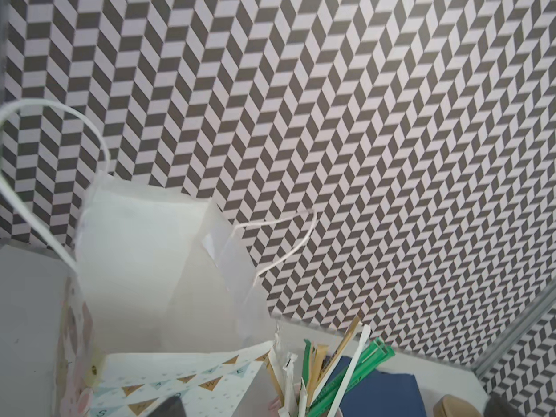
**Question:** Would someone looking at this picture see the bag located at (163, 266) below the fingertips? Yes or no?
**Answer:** No.

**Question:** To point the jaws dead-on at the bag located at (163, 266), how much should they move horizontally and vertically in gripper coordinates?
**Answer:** Left 202 mm, then down 118 mm.

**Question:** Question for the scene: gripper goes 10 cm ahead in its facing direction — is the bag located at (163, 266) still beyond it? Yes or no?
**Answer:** Yes.

